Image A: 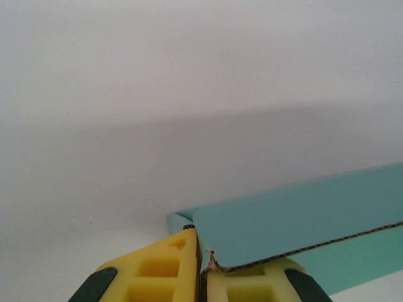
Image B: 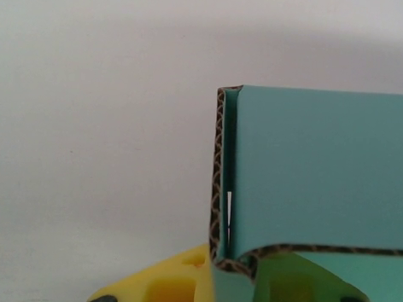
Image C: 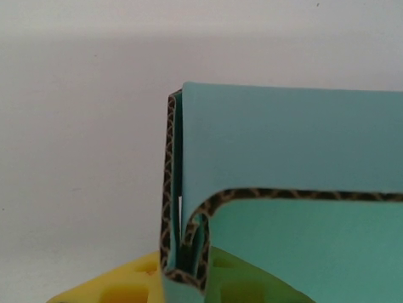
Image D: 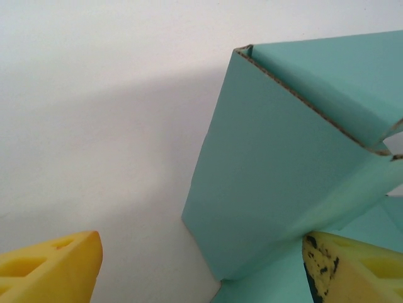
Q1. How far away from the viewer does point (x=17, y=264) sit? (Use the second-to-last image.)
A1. It's 17.2 cm away.

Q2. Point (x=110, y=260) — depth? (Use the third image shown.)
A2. That's 18.7 cm.

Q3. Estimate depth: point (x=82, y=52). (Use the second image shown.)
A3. That's 22.9 cm.

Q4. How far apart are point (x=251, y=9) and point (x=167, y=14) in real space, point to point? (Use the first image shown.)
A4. Looks like 8.9 cm.

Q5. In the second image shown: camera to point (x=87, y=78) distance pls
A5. Point (x=87, y=78) sits about 22.4 cm away.

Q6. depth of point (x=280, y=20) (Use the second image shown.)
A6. Its depth is about 26.3 cm.

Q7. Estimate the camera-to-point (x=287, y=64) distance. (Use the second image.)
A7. That's 25.1 cm.

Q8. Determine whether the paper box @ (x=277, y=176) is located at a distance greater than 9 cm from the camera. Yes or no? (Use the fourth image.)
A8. no

